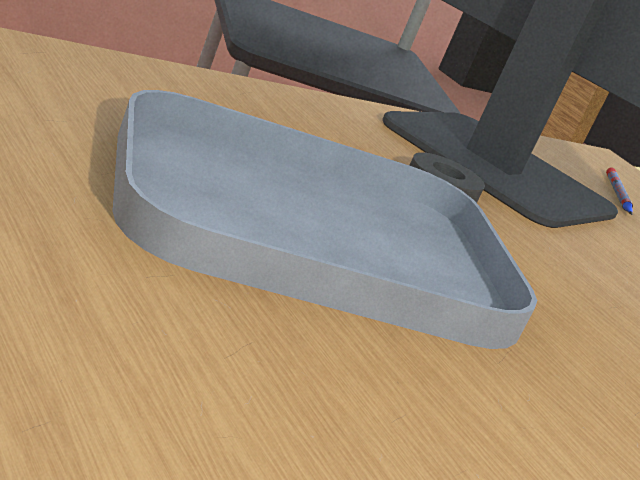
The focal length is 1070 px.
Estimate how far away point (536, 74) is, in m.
1.022
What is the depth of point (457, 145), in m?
1.074
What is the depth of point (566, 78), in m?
1.026
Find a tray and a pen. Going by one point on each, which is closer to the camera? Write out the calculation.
Tray: at (315, 219), depth ≈ 78.2 cm
Pen: at (619, 190), depth ≈ 116.4 cm
Compare the depths: 78.2 < 116.4
Closer: tray
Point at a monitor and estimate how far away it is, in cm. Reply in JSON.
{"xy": [531, 98], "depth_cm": 102.8}
